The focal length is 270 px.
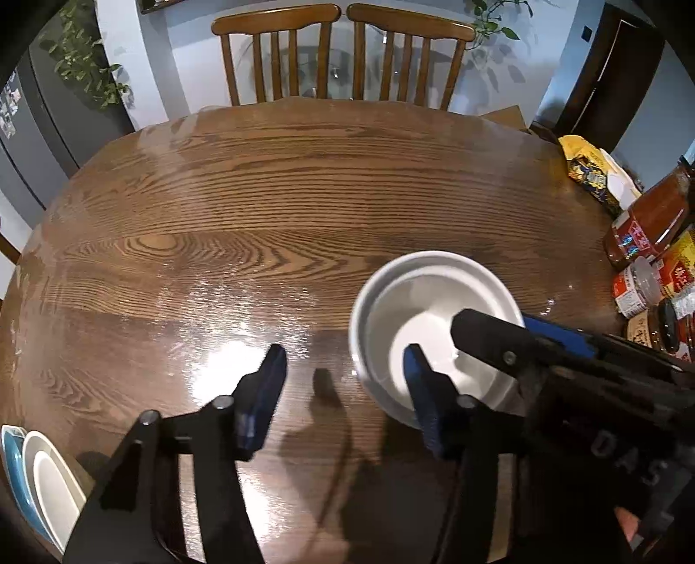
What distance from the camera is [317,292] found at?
6.80 inches

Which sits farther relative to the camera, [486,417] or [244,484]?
[244,484]

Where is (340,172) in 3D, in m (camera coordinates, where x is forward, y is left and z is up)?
(0.227, 0.007, 0.102)

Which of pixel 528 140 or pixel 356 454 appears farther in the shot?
pixel 528 140

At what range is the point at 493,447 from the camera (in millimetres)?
52

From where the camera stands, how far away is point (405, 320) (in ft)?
0.429

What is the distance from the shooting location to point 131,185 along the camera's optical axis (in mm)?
225

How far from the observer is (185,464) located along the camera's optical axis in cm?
11.4

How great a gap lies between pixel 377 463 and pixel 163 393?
142 millimetres

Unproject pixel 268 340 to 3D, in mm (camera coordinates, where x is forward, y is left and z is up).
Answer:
(156, 49, -35)

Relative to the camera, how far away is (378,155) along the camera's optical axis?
24.2 cm

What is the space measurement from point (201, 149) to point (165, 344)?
22.5cm

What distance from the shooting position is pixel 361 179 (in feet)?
0.732

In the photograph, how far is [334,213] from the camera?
8.01 inches

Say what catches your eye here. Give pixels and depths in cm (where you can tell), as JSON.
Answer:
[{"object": "dark fridge", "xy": [26, 122]}, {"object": "yellow snack bag", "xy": [595, 169]}, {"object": "white bowl", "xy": [435, 313], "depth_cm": 13.3}, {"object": "wooden table", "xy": [261, 195], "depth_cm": 21.1}]

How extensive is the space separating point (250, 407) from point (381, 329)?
2.67 inches

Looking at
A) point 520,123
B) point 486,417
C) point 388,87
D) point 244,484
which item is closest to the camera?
point 486,417

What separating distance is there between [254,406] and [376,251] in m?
0.139
